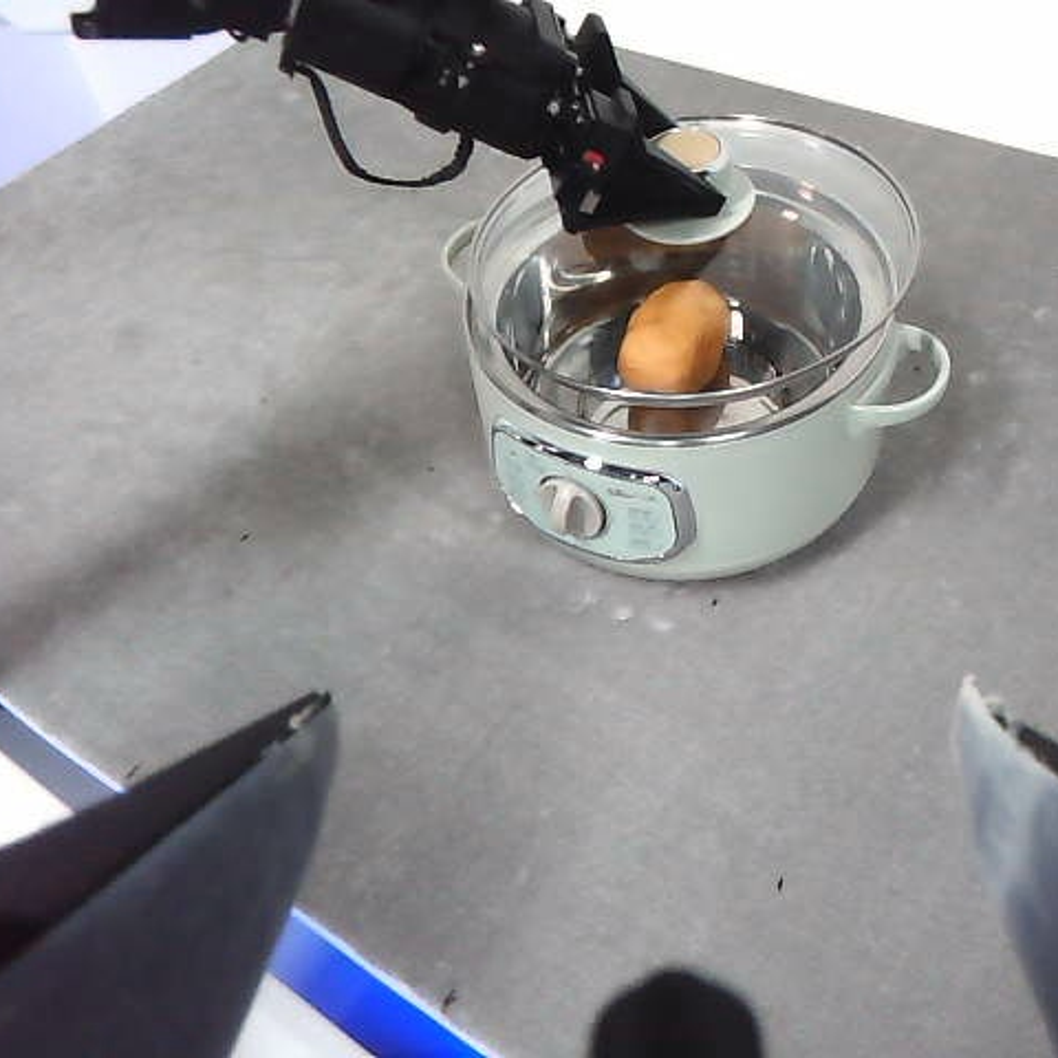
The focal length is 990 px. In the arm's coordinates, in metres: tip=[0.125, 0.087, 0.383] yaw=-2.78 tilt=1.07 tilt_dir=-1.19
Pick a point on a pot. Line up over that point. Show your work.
Pot: at (761, 461)
Going straight down, the gripper lands: below the image
Offset right in the image ≈ 0.043 m
Offset up in the image ≈ 0.285 m
Image right, in the arm's axes = (cos(yaw), sin(yaw)) = (cos(-2.78), sin(-2.78)) = (-0.935, -0.354)
Image up, in the arm's axes = (-sin(yaw), cos(yaw)) = (0.354, -0.935)
Move = offset right · image right + offset up · image up = 0.043 · (-0.935, -0.354) + 0.285 · (0.354, -0.935) = (0.061, -0.282) m
Target = tip + move = (0.125, 0.087) + (0.061, -0.282) = (0.186, -0.195) m
Length of the move = √(0.061² + (-0.282)²) = 0.289 m
Lined up already (within 0.02 m)? 0.289 ≥ 0.02, so no
